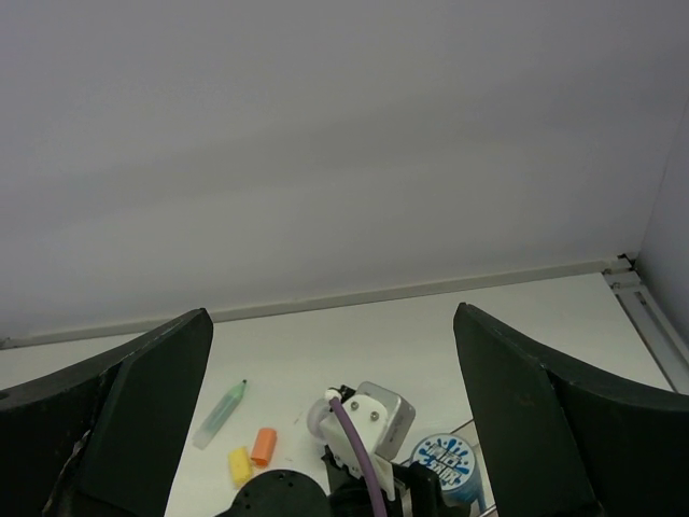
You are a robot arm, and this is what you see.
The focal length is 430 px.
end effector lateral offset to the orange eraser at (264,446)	Left by 10 centimetres.
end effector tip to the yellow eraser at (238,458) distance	45 centimetres.
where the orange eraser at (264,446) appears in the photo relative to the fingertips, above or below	Below.
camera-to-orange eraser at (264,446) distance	52 centimetres.
